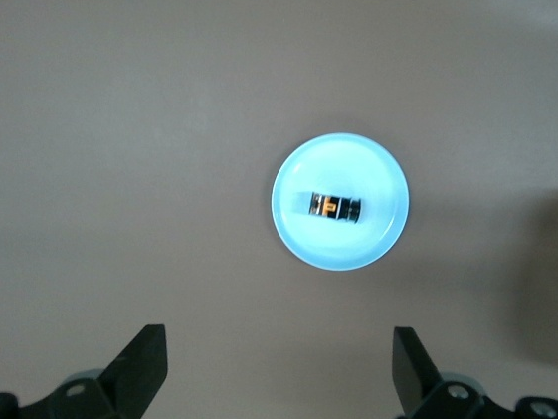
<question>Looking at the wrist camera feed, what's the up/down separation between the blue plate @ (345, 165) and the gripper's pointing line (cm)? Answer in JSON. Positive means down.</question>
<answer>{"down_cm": -8.0}</answer>
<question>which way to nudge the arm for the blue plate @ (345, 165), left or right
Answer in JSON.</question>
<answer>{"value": "right"}</answer>
